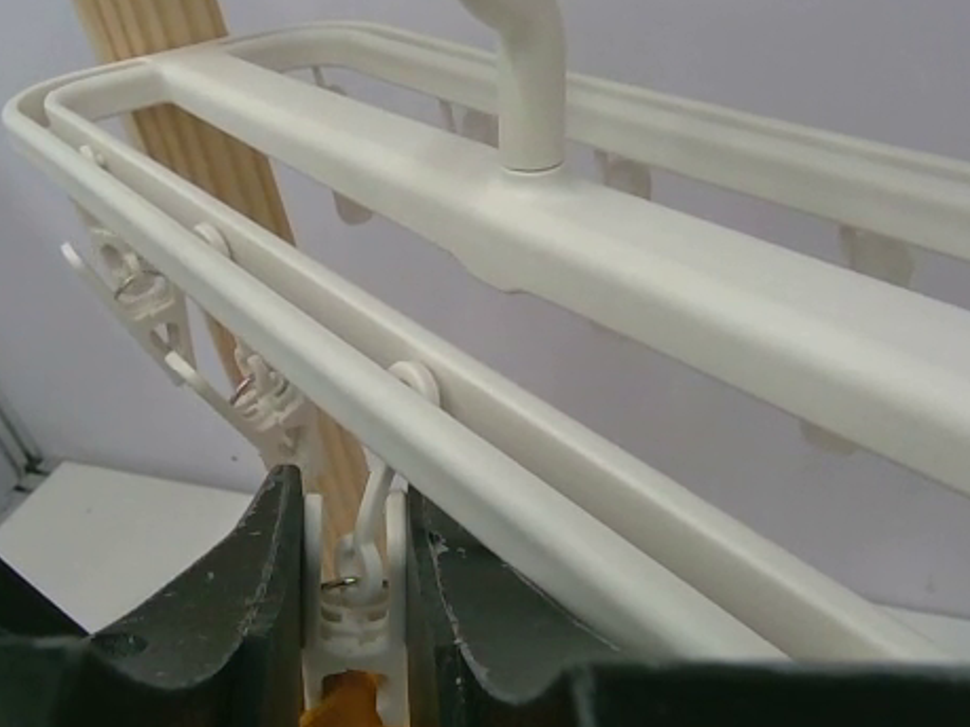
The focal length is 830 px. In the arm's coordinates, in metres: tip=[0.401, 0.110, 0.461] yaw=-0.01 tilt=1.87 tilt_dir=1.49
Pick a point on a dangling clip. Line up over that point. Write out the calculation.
Dangling clip: pixel (353, 635)
Where the gripper would land: (361, 489)
Error right in the image ≈ -0.003 m
Error up in the image ≈ -0.024 m
Image right, in the arm's axes = (cos(yaw), sin(yaw)) = (cos(-0.01), sin(-0.01)) = (1.000, -0.010)
Image up, in the arm's axes = (-sin(yaw), cos(yaw)) = (0.010, 1.000)
Move = error right × image right + error up × image up = -0.003 × (1.000, -0.010) + (-0.024) × (0.010, 1.000) = (-0.003, -0.024) m
New position = tip + move = (0.401, 0.110) + (-0.003, -0.024) = (0.398, 0.086) m
Length of the move = √((-0.003)² + (-0.024)²) = 0.024 m
Lined up before moving (within 0.02 m)? 0.024 ≥ 0.02, so no
